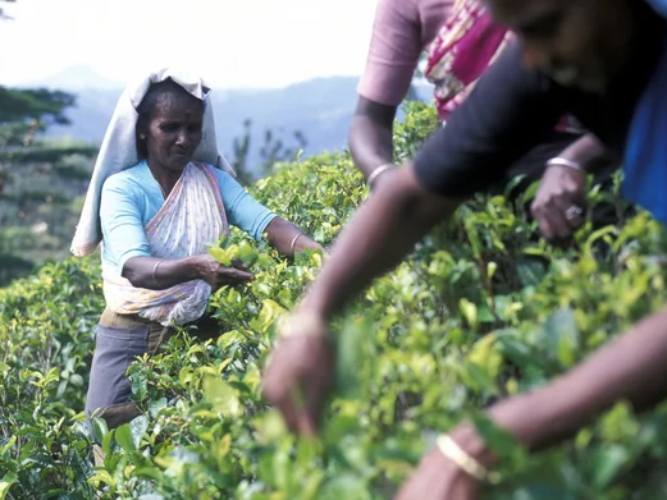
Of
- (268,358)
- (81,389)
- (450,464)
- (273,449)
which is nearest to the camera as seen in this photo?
(450,464)

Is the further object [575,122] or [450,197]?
[575,122]

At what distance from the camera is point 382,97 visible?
2928 millimetres

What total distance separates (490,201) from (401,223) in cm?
43

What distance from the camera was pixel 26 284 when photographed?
6.75 meters

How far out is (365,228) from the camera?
1722 millimetres

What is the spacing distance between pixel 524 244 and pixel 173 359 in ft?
5.67

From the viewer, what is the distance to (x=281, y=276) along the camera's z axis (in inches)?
124

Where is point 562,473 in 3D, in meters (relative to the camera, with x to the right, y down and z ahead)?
(0.28, 0.27, 1.27)

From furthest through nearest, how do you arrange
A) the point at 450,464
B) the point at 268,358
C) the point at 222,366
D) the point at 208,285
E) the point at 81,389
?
the point at 81,389, the point at 208,285, the point at 222,366, the point at 268,358, the point at 450,464

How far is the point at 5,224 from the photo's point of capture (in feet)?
122

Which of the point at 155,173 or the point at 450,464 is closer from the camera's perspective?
the point at 450,464

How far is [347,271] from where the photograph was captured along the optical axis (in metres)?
1.70

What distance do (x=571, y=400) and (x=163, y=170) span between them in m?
2.89

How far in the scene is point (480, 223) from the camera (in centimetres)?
212

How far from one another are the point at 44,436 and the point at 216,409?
4.90 ft

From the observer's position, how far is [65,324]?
541 cm

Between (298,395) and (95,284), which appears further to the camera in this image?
(95,284)

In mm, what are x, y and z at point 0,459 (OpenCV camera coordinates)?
(-1094, 690, 3384)

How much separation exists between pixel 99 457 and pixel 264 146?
28.6 m

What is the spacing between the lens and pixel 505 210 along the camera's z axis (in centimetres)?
210

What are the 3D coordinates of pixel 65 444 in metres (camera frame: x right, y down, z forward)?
(-1.01, 0.73, 3.89)

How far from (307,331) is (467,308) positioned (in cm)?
37
